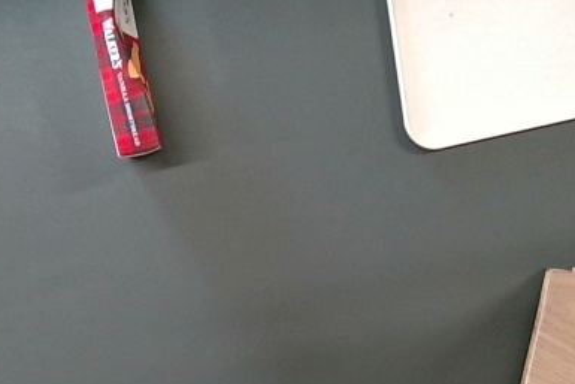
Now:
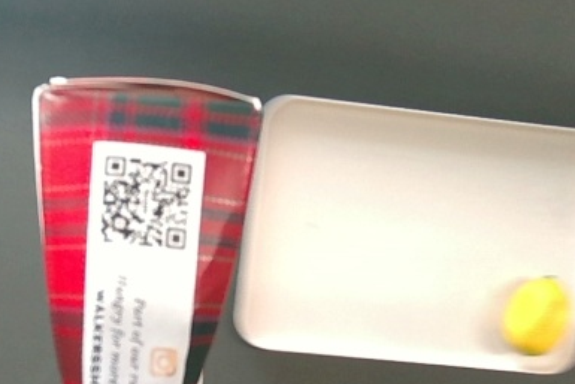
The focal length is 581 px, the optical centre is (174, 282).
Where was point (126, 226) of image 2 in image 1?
out of view
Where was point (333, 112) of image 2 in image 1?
out of view
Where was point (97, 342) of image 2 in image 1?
out of view
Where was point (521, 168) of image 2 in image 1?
out of view
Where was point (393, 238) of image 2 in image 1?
out of view
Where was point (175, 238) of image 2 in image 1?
out of view
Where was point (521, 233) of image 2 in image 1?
out of view
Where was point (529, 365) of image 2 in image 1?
out of view
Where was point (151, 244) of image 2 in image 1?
out of view
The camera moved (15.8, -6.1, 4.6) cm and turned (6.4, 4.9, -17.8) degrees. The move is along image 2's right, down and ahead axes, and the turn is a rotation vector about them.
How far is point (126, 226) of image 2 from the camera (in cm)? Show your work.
In image 1: out of view, so can't triangulate
Estimated depth ≈ 9.7 cm
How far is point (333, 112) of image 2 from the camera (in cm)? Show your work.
In image 1: out of view, so can't triangulate
Estimated depth ≈ 61.1 cm
